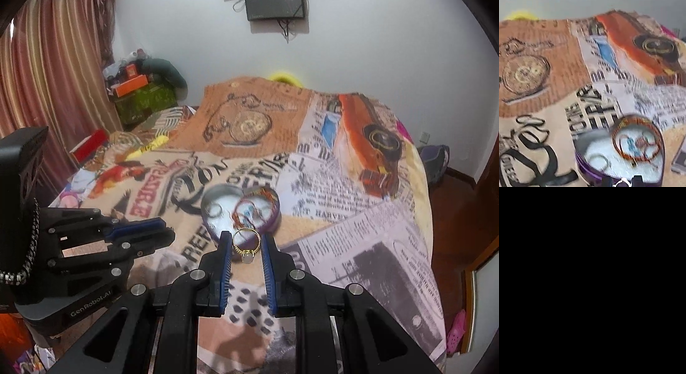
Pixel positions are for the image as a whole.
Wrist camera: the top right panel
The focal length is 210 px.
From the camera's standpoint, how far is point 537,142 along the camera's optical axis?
0.288m

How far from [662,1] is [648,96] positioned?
139.8cm

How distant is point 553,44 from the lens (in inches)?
23.15

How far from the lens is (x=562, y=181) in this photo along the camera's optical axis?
207mm

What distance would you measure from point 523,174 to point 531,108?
0.220 m

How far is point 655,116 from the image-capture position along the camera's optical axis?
0.942 feet

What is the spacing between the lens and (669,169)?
21.7 centimetres

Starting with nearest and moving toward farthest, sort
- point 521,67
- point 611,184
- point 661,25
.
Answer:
1. point 611,184
2. point 521,67
3. point 661,25

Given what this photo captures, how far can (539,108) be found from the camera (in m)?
0.443

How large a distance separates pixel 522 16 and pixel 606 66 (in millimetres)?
1015

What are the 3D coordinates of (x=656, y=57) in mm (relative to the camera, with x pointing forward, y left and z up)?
(630, -198, 118)

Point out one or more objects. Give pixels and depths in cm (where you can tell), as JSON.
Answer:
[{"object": "silver hoop", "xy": [604, 161]}, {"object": "bedspread", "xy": [515, 149], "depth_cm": 26.4}, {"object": "purple heart-shaped tin", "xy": [586, 173], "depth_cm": 20.0}]

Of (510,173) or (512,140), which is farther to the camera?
(512,140)

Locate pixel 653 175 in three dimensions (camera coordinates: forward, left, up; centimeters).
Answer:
(18.2, -5.9, -7.9)

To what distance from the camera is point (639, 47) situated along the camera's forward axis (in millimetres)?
659

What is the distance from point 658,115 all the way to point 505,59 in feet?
1.417

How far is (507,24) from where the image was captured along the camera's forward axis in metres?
0.657

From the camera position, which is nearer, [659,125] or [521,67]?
[659,125]
